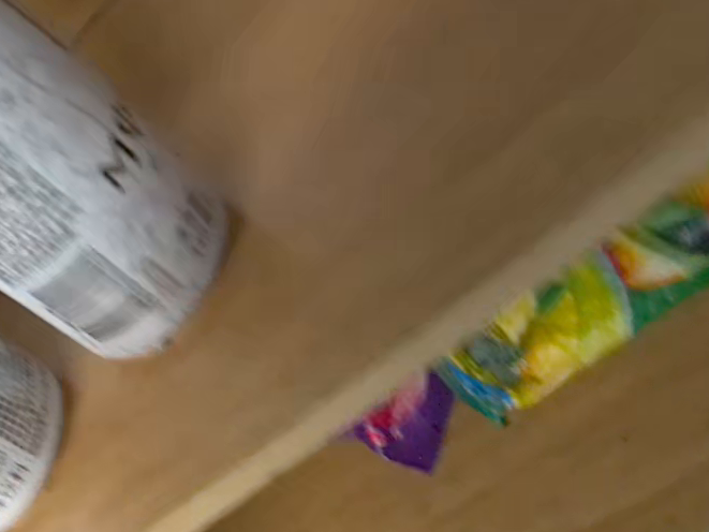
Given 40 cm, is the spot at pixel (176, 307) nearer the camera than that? yes
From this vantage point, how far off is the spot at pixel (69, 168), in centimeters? 15.2 cm
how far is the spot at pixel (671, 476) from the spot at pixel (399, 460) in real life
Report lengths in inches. 3.2 in
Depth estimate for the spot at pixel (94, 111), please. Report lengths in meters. 0.160 m
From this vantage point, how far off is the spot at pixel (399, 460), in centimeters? 30.4 cm
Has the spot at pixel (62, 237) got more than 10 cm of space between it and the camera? yes
